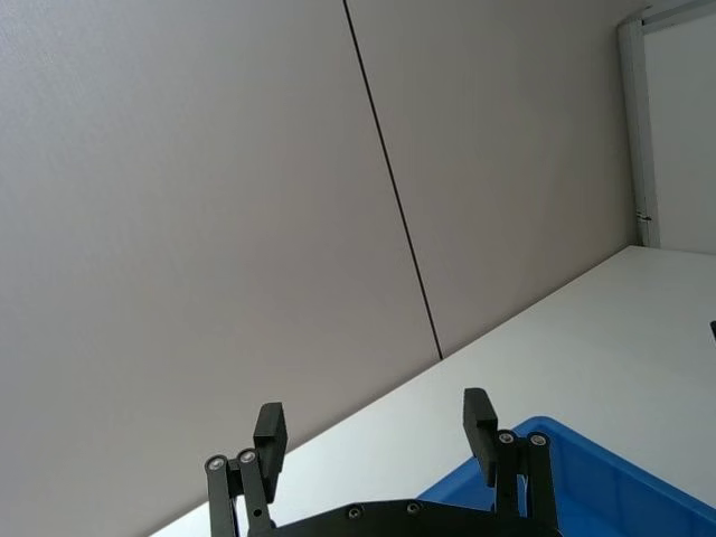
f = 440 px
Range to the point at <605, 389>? 47 centimeters
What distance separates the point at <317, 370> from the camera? 53 centimeters
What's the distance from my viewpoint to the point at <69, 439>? 41 centimeters
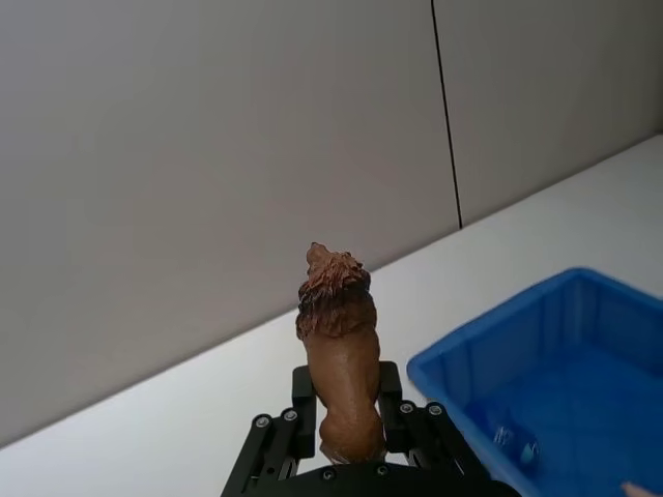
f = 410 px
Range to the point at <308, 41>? 42 centimeters
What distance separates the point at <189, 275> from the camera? 44 centimeters
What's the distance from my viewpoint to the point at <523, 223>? 56 centimeters
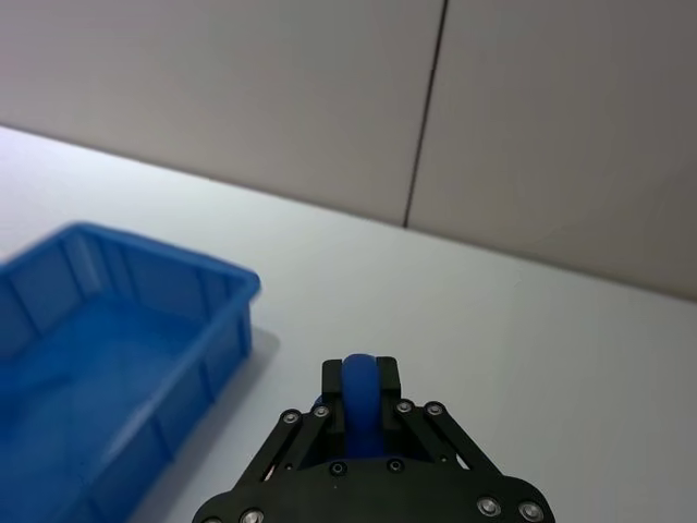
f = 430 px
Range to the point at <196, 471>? 27 centimeters
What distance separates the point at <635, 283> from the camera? 48 centimeters
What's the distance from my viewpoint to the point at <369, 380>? 15 centimeters
